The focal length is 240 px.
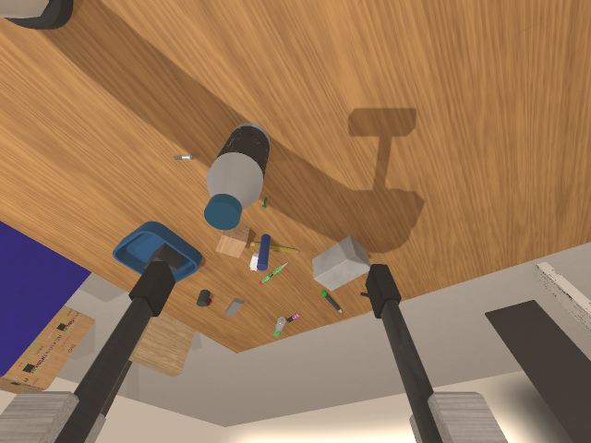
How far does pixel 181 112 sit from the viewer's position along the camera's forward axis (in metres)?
0.313

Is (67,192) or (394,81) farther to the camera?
(67,192)

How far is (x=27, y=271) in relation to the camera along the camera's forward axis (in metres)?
1.016

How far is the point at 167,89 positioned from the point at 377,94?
267mm

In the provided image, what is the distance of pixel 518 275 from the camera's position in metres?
2.008

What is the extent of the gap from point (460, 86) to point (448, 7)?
0.086m

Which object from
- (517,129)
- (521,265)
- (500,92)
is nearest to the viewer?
(500,92)

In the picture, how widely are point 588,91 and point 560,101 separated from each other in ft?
0.100

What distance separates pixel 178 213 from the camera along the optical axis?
0.416 m

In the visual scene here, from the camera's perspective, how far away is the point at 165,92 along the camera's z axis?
0.982ft

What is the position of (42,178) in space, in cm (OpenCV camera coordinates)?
(-39.8, -6.8, 37.1)

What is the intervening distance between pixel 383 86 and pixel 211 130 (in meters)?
0.234

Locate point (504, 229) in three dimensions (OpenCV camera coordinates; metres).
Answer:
(0.396, 0.015, 0.447)

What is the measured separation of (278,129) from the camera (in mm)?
329

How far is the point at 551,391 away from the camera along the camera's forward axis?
1806mm

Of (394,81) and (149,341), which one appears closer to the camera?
(394,81)

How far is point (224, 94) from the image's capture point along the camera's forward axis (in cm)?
30.1
